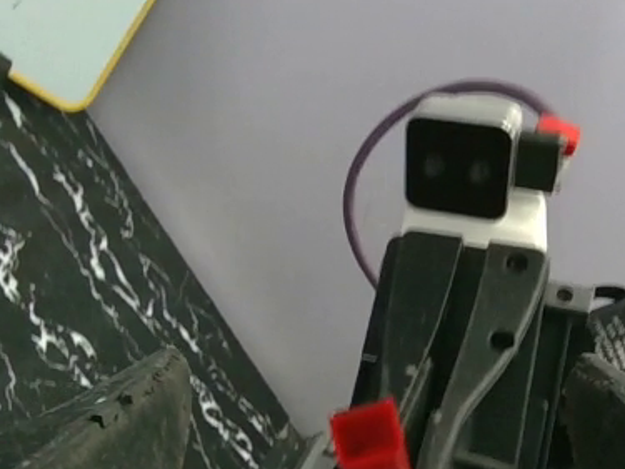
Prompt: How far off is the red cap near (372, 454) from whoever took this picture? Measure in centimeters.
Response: 13.8 centimeters

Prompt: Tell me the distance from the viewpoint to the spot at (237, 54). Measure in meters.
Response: 0.777 meters

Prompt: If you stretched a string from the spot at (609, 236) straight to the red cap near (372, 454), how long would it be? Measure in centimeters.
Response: 63.6 centimeters

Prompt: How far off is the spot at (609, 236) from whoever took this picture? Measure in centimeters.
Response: 70.3 centimeters

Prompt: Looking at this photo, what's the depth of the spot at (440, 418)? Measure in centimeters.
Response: 19.3 centimeters

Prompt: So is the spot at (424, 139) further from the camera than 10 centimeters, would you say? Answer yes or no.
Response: yes

